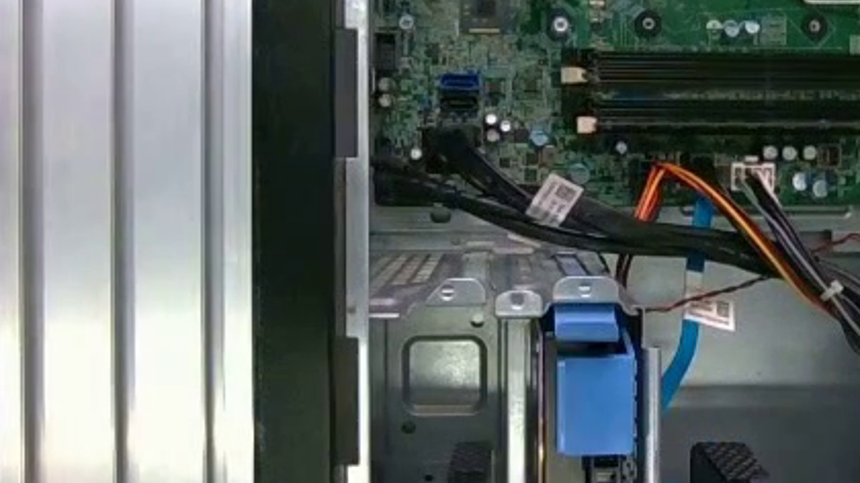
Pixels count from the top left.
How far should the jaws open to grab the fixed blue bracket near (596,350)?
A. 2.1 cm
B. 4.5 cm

A

